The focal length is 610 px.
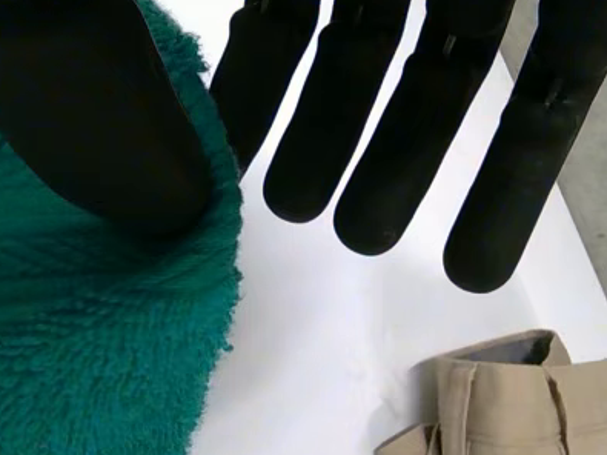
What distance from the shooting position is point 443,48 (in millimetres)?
128

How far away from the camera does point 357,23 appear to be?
0.131 meters

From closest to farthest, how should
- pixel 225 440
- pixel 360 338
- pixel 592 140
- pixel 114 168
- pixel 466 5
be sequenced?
pixel 114 168, pixel 466 5, pixel 225 440, pixel 360 338, pixel 592 140

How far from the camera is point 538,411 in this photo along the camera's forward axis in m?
0.286

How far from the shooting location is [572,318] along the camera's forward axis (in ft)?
1.743

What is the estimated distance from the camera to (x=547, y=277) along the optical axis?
1.717 feet

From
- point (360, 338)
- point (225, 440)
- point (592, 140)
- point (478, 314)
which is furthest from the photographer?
point (592, 140)

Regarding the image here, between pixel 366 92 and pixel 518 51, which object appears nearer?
pixel 366 92

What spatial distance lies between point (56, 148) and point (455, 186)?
0.417 m

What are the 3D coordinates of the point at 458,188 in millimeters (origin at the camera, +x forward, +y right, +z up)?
(463, 117, 29)

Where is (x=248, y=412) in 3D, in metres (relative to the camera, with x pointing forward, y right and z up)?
(0.258, -0.024, -0.081)

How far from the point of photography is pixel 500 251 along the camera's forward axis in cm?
11.9

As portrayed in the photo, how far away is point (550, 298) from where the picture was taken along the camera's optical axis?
0.512m

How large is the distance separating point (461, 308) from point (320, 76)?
0.301 m

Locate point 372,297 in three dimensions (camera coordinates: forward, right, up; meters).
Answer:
(0.341, 0.039, -0.040)

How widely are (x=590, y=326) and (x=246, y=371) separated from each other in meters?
0.415

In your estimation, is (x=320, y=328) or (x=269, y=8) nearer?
(x=269, y=8)

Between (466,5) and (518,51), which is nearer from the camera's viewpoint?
(466,5)

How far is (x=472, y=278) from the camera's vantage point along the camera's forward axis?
0.397 feet

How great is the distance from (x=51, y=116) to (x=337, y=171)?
0.260 ft

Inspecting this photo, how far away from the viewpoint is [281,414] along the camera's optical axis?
0.883 feet

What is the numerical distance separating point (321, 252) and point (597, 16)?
23.2cm

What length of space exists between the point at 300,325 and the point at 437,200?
180mm
